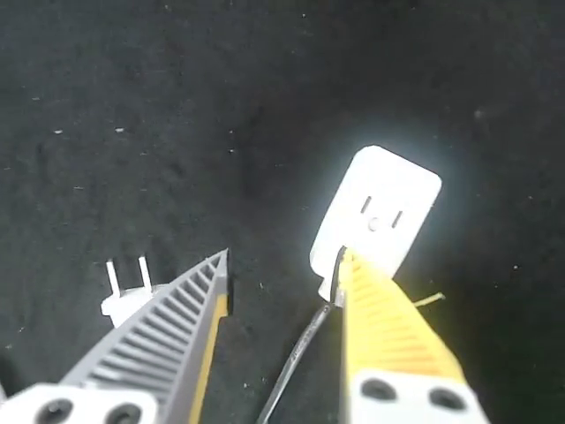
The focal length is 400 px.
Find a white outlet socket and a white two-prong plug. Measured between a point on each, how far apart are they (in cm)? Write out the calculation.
White outlet socket: at (380, 208), depth: about 15.9 cm
White two-prong plug: at (124, 292), depth: about 16.7 cm
Offset in the image plane: about 11.0 cm
Depth offset = 16.7 - 15.9 = 0.8 cm
Distance = sqrt(offset in the image plane^2 + depth offset^2) = sqrt(11.0^2 + 0.8^2) = 11.0 cm
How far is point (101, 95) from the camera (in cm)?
16.9
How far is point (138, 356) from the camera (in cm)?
8.4
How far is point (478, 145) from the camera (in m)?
0.159
